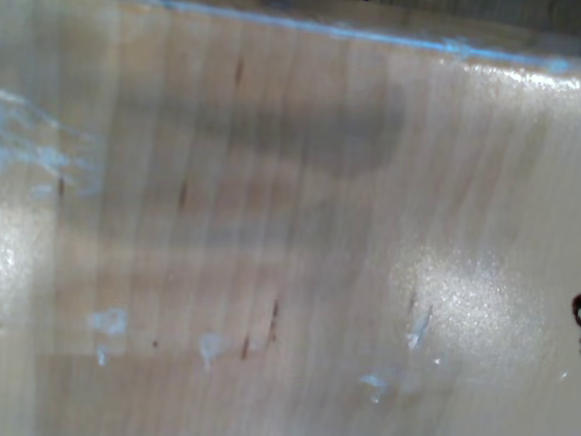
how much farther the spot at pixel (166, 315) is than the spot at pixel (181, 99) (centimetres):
2.8
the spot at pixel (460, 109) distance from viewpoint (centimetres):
16.2
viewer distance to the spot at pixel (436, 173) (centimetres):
16.9
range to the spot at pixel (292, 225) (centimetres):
17.0
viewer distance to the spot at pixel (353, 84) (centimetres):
15.5
